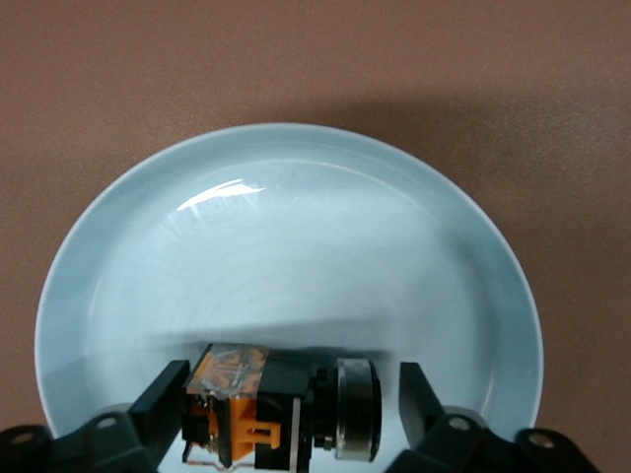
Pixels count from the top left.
In the comparison between the orange switch near [242, 428] and the spot at [578, 234], the closer to the camera is the orange switch near [242, 428].
The light blue plate near [296, 227] has a depth from the camera of 139mm.
The z-distance from the camera to the spot at [366, 54] is 134mm.
The light blue plate near [296, 227] and the spot at [423, 246] are 47mm apart.
The camera is separated from the spot at [226, 452] by 124mm.
The 3D distance between the orange switch near [242, 428] and the spot at [226, 452] comes to 10mm.
Taking depth into account, the spot at [578, 234] and the spot at [528, 401] are 66mm apart.
Along the camera's viewing axis, the spot at [423, 246] is 138mm out.
